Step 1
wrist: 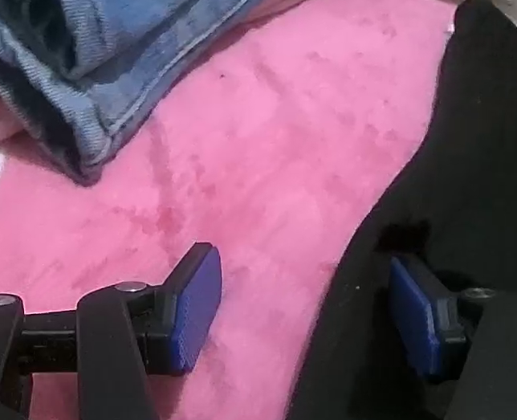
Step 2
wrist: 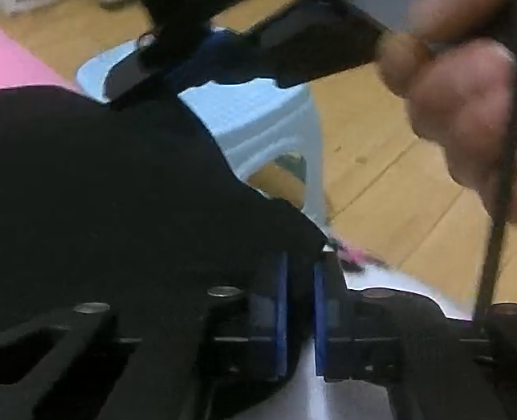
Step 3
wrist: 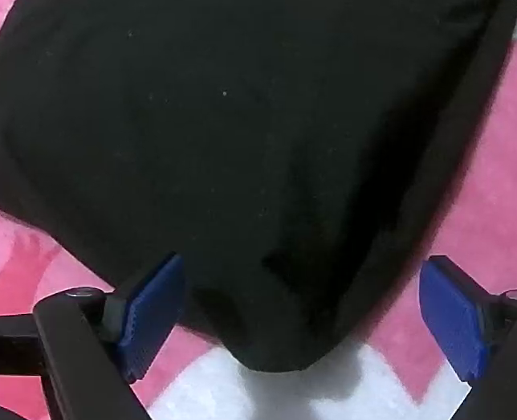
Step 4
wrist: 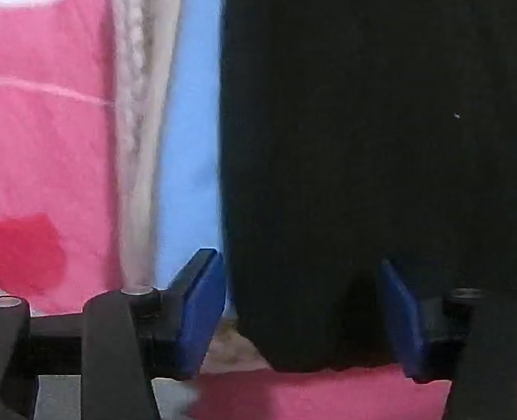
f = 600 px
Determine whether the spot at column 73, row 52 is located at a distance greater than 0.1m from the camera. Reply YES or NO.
YES

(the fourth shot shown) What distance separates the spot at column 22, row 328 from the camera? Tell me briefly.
Roughly 0.09m from the viewpoint.

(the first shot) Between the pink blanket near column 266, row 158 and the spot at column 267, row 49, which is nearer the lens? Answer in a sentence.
The pink blanket near column 266, row 158 is the nearer one.

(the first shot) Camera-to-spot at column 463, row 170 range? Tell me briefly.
Looks like 0.20m.

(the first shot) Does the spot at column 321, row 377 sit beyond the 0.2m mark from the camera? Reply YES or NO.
NO

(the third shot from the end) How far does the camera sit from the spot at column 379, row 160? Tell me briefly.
Approximately 1.03m.

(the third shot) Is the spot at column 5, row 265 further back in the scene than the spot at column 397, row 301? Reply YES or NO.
YES

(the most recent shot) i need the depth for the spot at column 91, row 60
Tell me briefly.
Roughly 0.34m from the viewpoint.

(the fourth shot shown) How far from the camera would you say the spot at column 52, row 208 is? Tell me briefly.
0.29m from the camera.

